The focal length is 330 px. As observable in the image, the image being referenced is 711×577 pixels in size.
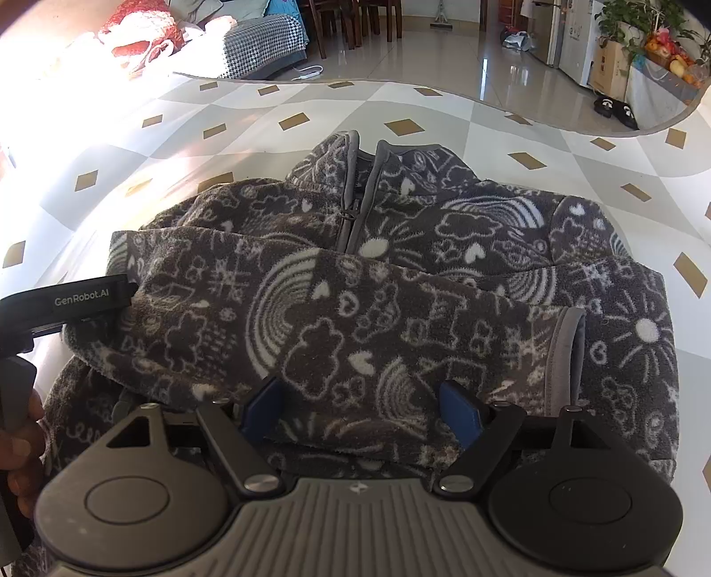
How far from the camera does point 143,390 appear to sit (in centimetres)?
14.3

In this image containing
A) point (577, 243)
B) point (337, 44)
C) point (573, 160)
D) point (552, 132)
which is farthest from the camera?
point (337, 44)

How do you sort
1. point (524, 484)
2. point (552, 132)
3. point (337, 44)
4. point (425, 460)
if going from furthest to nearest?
point (337, 44), point (552, 132), point (425, 460), point (524, 484)

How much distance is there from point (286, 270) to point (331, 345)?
56 mm

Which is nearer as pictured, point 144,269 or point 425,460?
point 425,460

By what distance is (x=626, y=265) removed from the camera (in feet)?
0.517

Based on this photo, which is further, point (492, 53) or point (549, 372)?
point (492, 53)

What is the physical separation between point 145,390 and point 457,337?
16.5cm

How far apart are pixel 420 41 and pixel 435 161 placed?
2820 mm

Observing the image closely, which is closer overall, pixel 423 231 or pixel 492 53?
pixel 423 231

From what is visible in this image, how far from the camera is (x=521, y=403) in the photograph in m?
0.129

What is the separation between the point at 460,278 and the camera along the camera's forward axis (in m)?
0.194

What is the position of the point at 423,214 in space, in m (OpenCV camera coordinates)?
(0.047, -0.066, 0.224)

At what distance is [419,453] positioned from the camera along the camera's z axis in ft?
0.431

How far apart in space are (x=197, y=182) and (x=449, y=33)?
3659 millimetres

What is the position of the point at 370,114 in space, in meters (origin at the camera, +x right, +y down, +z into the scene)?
(0.019, -0.282, 0.423)

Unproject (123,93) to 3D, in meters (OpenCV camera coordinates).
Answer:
(-0.564, -0.517, 0.518)

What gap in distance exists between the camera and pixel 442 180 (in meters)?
0.256

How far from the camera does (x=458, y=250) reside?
20.3 cm

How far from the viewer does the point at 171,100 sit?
0.541 meters

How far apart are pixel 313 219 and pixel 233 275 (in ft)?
0.222

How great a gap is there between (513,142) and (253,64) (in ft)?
4.482

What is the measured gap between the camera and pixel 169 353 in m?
0.161
